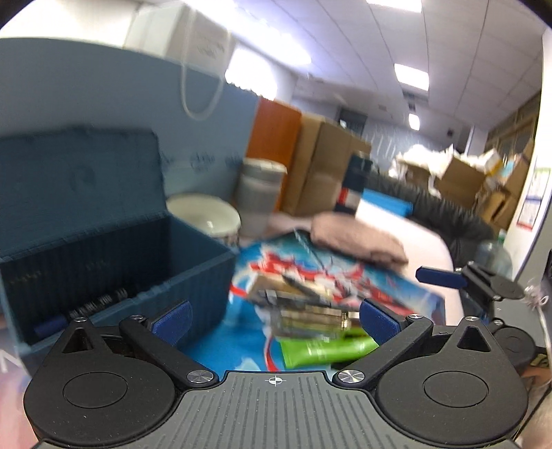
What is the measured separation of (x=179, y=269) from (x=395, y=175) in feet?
6.62

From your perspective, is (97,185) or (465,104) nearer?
(97,185)

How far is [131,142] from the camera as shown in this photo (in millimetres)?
231

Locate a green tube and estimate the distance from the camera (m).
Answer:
[328,349], 0.262 m

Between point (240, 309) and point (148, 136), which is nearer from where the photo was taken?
point (148, 136)

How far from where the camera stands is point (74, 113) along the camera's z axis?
0.535 ft

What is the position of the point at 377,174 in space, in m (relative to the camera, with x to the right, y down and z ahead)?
(0.663, -0.420, 1.581)

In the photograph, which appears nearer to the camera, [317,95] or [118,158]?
[118,158]

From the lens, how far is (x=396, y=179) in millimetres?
1565

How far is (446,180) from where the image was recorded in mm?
1522

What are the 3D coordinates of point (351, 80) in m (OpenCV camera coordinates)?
(1.570, -3.337, 4.543)

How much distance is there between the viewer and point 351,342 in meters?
0.28

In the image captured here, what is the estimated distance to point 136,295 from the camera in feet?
0.83

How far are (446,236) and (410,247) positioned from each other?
0.94 m

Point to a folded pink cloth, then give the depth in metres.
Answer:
(355, 235), 0.548 metres

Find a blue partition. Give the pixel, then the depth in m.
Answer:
[104,97], 0.184 m

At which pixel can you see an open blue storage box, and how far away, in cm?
(121, 273), 24.2 cm

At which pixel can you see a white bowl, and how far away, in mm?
[204, 214], 338 mm

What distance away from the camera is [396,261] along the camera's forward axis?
53.1 centimetres

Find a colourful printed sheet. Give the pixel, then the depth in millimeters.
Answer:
(390, 287), 462 millimeters

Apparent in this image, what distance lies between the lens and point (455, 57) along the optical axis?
1873 millimetres

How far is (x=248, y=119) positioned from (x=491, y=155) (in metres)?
2.14

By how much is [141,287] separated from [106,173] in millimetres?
137
